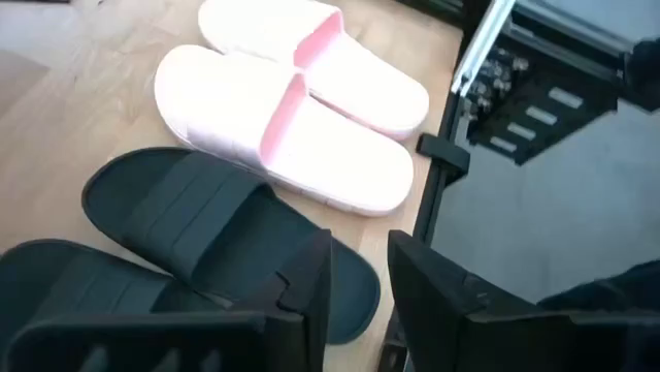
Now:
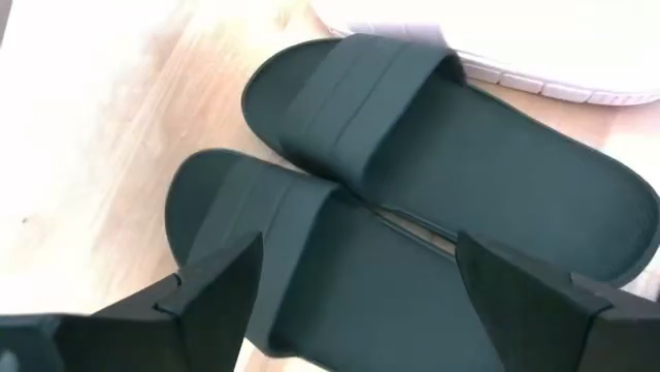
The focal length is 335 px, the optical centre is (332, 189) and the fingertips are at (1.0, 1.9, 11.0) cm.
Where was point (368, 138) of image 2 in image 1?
[199, 245]
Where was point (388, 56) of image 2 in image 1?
[219, 180]
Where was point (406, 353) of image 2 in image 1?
out of view
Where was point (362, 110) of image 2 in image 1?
[196, 221]
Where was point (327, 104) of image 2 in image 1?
[167, 214]
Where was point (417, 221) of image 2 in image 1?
[233, 301]
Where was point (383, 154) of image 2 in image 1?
[208, 255]
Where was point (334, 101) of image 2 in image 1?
[174, 212]
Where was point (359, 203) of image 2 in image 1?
[189, 290]
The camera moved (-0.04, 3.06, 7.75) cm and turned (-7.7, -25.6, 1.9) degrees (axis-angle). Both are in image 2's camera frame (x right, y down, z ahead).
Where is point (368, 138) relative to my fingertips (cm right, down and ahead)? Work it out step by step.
In image 1: (199, 245)
Lens distortion: small
Without the rotation = (199, 245) rotated by (7.7, 25.6, -1.9) degrees = (357, 198)
Parallax in y = 198 - 138 = 60 px
Pixels from centre = 198 - 189 = 9 px
Depth = (focal length · move down - pixels from centre · move ahead) / parallax = (335 · 3.06 - 9 · 7.75) / 60 = (1025.1 - 69.75) / 60 = 955.35 / 60 = 15.9 cm
Right of the camera = (x - centre x) · depth / focal length = (368 - 332) · 15.9 / 335 = 1.7 cm
Down from the camera = (y - centre y) · depth / focal length = (138 - 189) · 15.9 / 335 = -2.4 cm
From the fingertips = (right, down, depth) - fingertips = (1.7, -2.4, 15.9) - (1.0, 1.9, 11.0) = (0.7, -4.3, 4.9) cm
Is that point where the fingertips would close? no
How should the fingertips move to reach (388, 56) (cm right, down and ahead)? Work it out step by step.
In image 1: (219, 180)
Lens distortion: small
Without the rotation = (219, 180) rotated by (7.7, 25.6, -1.9) degrees = (372, 136)
Parallax in y = 136 - 56 = 80 px
Pixels from centre = 136 - 189 = -53 px
Depth = (focal length · move down - pixels from centre · move ahead) / parallax = (335 · 3.06 - (-53) · 7.75) / 80 = (1025.1 - (-410.75)) / 80 = 1435.85 / 80 = 17.9 cm
Right of the camera = (x - centre x) · depth / focal length = (388 - 332) · 17.9 / 335 = 3.0 cm
Down from the camera = (y - centre y) · depth / focal length = (56 - 189) · 17.9 / 335 = -7.1 cm
From the fingertips = (right, down, depth) - fingertips = (3.0, -7.1, 17.9) - (1.0, 1.9, 11.0) = (2.0, -9.0, 6.9) cm
Is that point where the fingertips would close? no
